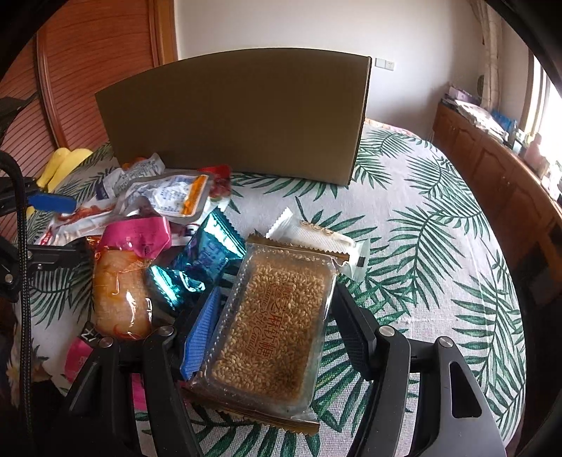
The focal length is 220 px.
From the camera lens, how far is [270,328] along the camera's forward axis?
3.61 inches

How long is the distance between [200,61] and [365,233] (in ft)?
0.640

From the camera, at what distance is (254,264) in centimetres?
11.7

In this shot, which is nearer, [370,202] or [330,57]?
[330,57]

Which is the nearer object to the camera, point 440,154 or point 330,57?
point 330,57

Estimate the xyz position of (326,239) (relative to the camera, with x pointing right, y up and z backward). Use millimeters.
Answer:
(33, -4, -135)

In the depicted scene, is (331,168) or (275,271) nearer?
(275,271)

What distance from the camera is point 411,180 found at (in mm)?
213

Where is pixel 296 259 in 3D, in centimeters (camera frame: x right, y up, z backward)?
(1.2, -1.5, -11.9)

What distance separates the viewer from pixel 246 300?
102mm

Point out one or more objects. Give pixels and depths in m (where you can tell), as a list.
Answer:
- wooden cabinet (492, 169)
- clear sesame candy packet (270, 323)
- white bar (323, 239): 0.135 m
- wooden headboard (88, 63)
- teal packet (200, 264): 0.116 m

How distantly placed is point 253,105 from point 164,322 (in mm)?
172

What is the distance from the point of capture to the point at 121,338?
0.269 ft

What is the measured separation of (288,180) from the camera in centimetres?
20.6

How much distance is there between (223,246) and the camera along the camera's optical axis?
0.125 metres

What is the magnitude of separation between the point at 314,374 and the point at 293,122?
0.568 feet

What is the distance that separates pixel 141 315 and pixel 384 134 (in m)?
0.387

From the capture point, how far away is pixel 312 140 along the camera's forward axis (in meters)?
0.171
